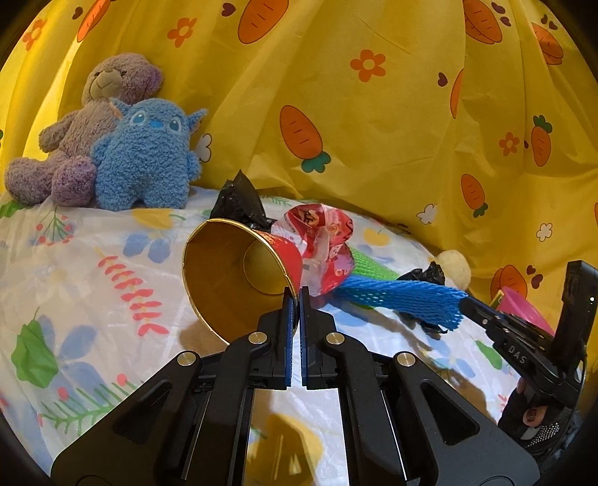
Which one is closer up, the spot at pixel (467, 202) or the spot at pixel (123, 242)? The spot at pixel (123, 242)
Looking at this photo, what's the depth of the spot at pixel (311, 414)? 14.2 centimetres
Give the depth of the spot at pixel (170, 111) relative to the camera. 29.3 centimetres
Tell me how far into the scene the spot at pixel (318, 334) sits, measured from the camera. 8.3 centimetres
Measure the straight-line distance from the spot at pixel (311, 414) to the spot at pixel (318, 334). 12.0 centimetres
